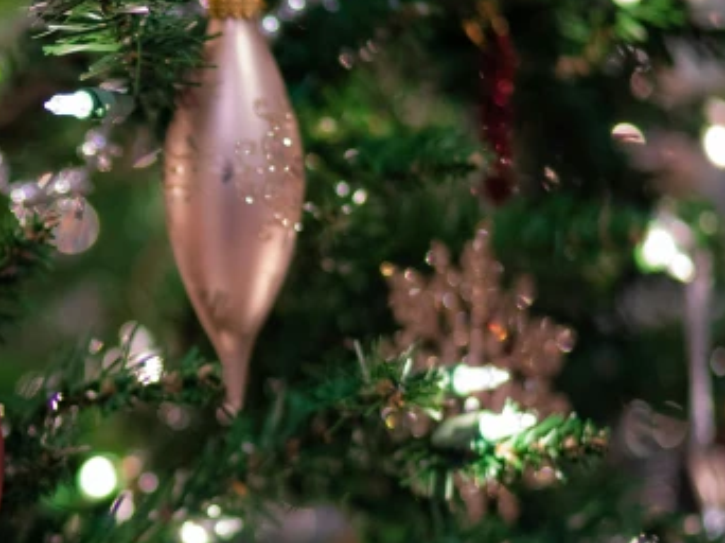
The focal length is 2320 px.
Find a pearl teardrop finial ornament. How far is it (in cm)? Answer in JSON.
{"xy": [234, 185], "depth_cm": 55.9}
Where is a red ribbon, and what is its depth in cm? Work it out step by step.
Location: (499, 111)
Opposite edges: (499, 20), (501, 202)
Size in pixels = √((501 - 499)² + (202 - 20)²) = 182 px
Physical size ≈ 5.1 cm
Depth = focal length × physical size / size in pixels = 2320 × 5.1 / 182 = 65.0 cm
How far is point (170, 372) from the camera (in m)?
0.566
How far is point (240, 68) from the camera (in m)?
0.562
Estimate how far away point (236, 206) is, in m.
0.560
